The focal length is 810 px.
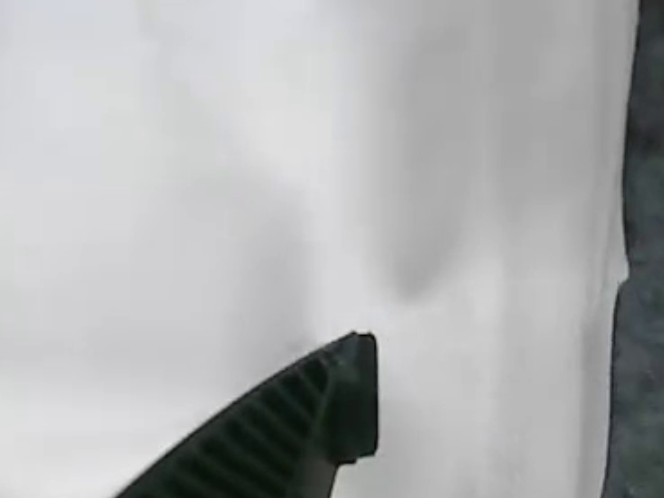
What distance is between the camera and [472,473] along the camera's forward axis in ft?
0.545

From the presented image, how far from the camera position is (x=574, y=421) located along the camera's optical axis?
158 millimetres

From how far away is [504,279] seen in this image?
0.147 metres

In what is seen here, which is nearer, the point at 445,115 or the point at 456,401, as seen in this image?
the point at 445,115

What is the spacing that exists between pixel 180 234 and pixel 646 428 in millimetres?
98

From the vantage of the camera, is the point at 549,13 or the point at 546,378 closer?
the point at 549,13

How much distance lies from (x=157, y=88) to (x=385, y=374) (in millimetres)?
68

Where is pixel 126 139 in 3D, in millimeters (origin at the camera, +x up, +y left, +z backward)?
(19, 36, -147)

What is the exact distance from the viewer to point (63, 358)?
0.168m

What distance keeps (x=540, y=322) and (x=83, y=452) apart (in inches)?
3.86

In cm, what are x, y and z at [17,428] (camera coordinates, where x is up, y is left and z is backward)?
(-3.7, 6.4, -17.7)

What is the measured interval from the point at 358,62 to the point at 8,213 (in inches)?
2.79

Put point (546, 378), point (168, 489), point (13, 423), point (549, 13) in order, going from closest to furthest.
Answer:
1. point (168, 489)
2. point (549, 13)
3. point (546, 378)
4. point (13, 423)

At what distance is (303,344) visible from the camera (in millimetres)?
159

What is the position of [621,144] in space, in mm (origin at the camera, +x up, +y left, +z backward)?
(18, -49, -134)

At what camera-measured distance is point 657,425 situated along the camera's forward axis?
15.5 centimetres

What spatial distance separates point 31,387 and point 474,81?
10.7 centimetres

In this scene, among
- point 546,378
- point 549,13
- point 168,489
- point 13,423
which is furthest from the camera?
point 13,423

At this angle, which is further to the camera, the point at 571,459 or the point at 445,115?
the point at 571,459

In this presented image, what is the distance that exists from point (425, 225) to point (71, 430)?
0.282ft

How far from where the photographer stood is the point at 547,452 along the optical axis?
0.530 feet

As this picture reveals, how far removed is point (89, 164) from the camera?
151 millimetres

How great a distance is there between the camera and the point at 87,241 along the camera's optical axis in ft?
0.515
